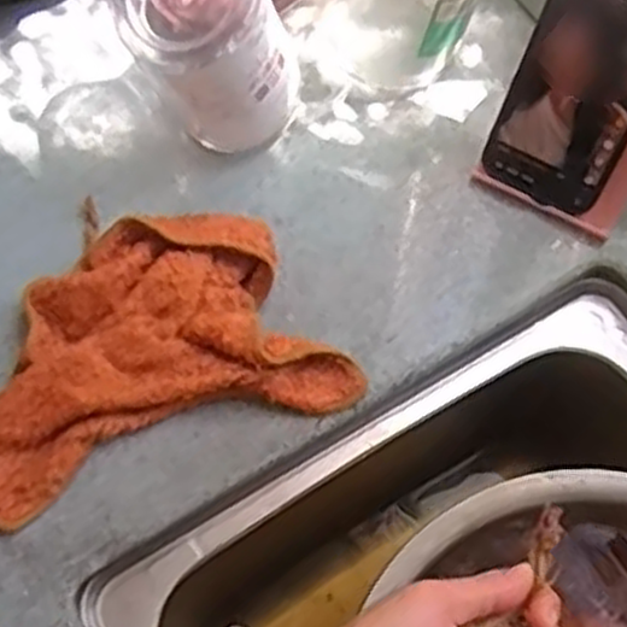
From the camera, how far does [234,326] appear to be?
0.540 metres

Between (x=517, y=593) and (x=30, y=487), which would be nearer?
(x=517, y=593)

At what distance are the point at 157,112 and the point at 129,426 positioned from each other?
22.8 centimetres

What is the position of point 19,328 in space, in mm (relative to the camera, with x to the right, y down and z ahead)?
(-177, 10, 566)

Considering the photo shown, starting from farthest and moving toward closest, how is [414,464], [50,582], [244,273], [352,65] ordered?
[414,464] > [352,65] > [244,273] > [50,582]

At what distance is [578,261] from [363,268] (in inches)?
5.51

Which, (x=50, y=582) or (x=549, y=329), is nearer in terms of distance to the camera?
(x=50, y=582)

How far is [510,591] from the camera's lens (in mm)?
393

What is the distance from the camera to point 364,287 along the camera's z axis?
583mm

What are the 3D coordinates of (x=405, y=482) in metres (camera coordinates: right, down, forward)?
(0.072, 0.132, 0.715)

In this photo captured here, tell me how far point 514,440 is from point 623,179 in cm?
23.8

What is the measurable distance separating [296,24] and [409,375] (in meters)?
0.266

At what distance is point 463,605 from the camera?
37.8 centimetres

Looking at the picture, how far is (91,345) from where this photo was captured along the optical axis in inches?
21.03

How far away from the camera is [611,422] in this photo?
699mm

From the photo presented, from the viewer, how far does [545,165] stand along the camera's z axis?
23.08 inches

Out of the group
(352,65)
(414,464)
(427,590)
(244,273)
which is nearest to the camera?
(427,590)

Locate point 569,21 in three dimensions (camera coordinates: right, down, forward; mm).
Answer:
(148, -168, 539)

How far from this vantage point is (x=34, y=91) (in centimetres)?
64.5

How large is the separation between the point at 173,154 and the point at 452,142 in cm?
18.6

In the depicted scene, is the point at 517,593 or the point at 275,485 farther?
the point at 275,485

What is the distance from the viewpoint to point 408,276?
1.903 ft

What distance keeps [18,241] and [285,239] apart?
0.553 feet
